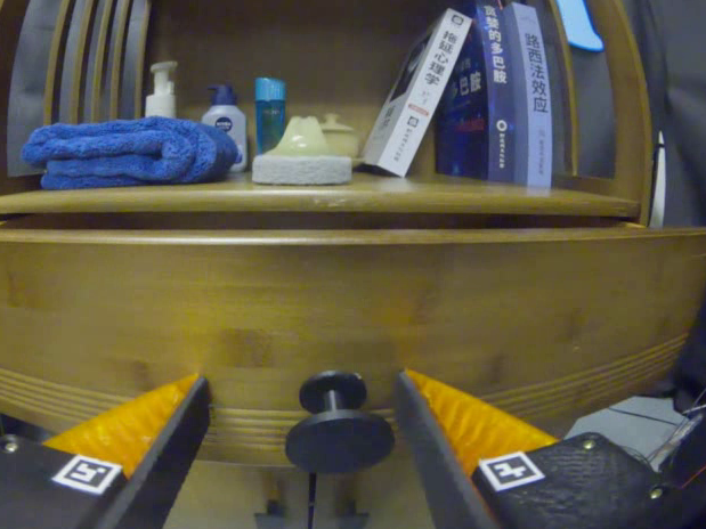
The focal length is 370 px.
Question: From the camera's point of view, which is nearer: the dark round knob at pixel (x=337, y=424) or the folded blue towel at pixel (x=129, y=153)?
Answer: Of the dark round knob at pixel (x=337, y=424) and the folded blue towel at pixel (x=129, y=153), the lower depth value goes to the dark round knob.

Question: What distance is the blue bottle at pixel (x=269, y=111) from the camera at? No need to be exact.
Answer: The camera sees the blue bottle at pixel (x=269, y=111) at a depth of 42cm.

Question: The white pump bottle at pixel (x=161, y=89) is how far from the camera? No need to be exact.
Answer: The image puts the white pump bottle at pixel (x=161, y=89) at a depth of 40cm.

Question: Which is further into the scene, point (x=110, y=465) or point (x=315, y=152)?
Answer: Of the pair point (x=110, y=465) and point (x=315, y=152), the one farther out is point (x=315, y=152).

